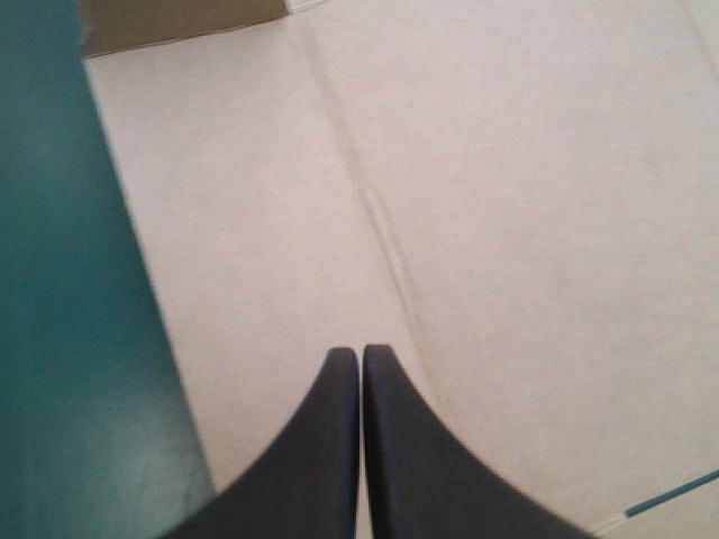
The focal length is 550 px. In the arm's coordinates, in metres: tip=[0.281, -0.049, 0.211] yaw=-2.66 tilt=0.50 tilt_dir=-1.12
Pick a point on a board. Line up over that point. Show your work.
Board: pixel (506, 225)
Going straight down, the gripper lands at: (354, 349)
Error right in the picture ≈ 0.075 m
Error up in the picture ≈ 0.057 m
Picture right, in the arm's axes = (cos(yaw), sin(yaw)) = (cos(-2.66), sin(-2.66)) = (-0.886, -0.463)
Picture up, in the arm's axes = (-sin(yaw), cos(yaw)) = (0.463, -0.886)
Move = error right * picture right + error up * picture up = 0.075 * (-0.886, -0.463) + 0.057 * (0.463, -0.886) = (-0.040, -0.085) m
Target = tip + move = (0.281, -0.049) + (-0.040, -0.085) = (0.241, -0.134) m
Distance to move = sqrt((-0.040)^2 + (-0.085)^2) = 0.094 m
Lined up already (within 0.02 m)? 0.094 >= 0.02, so no
